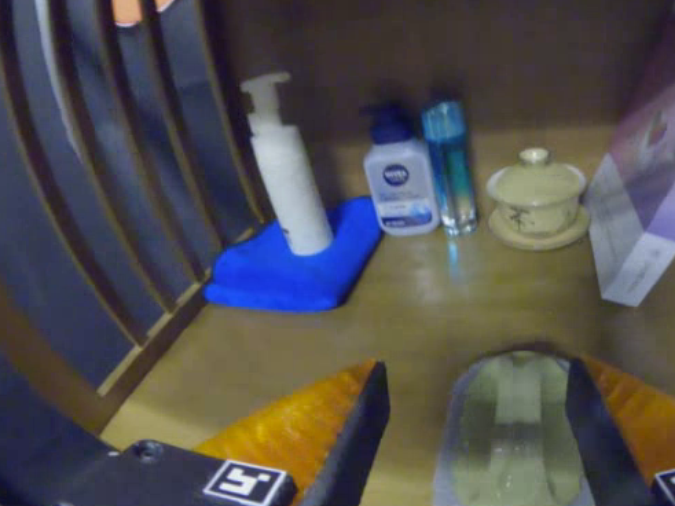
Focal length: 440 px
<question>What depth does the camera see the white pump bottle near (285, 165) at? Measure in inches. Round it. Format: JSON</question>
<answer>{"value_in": 15}</answer>
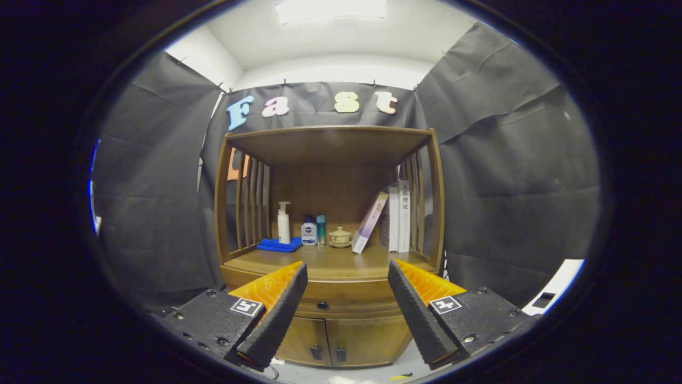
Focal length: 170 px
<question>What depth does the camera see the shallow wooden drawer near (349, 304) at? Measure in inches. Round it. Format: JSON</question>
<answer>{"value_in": 12}</answer>
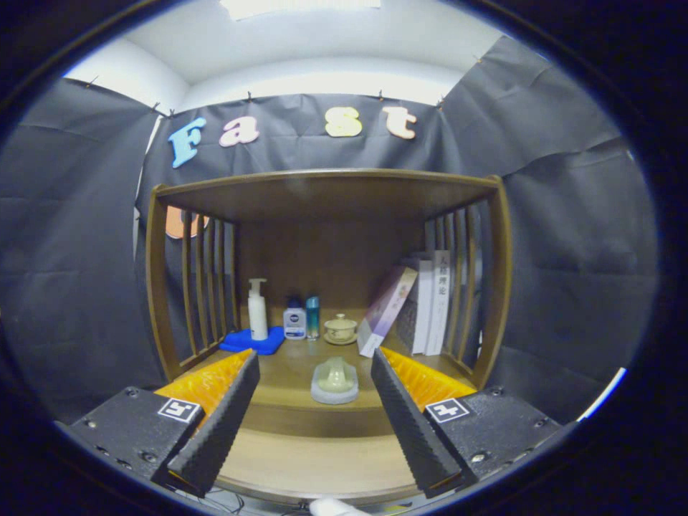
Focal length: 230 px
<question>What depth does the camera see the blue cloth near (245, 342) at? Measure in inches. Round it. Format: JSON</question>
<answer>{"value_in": 19}</answer>
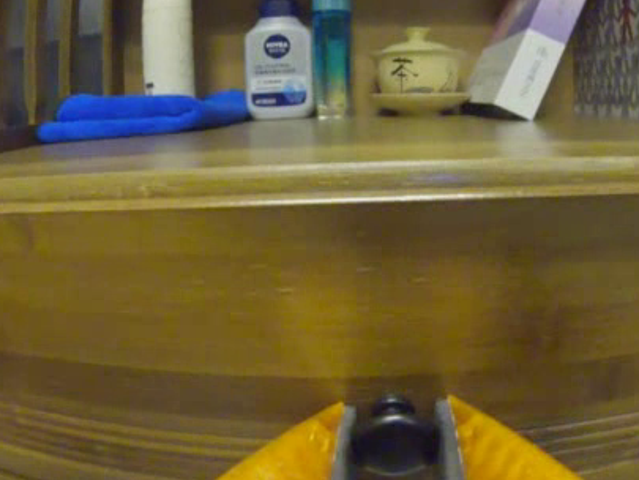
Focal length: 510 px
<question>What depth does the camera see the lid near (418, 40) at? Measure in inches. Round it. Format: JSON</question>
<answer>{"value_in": 16}</answer>
